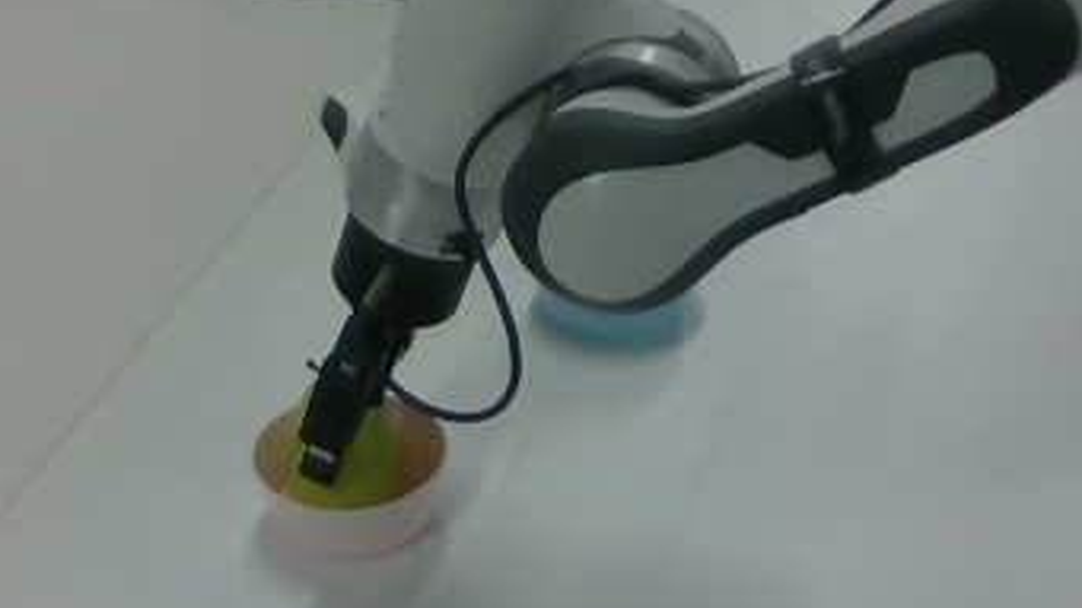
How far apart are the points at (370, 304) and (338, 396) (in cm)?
5.2
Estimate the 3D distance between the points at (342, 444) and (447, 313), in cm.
9.1
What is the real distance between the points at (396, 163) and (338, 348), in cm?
13.8
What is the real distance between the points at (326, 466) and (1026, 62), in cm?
44.6
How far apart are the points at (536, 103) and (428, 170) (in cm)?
6.3
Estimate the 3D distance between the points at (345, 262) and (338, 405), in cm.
7.7
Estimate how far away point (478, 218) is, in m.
0.992
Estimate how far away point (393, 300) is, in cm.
103.2
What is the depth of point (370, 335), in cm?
104.9
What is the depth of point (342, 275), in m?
1.044
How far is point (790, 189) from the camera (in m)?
0.853
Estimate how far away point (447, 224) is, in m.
0.989
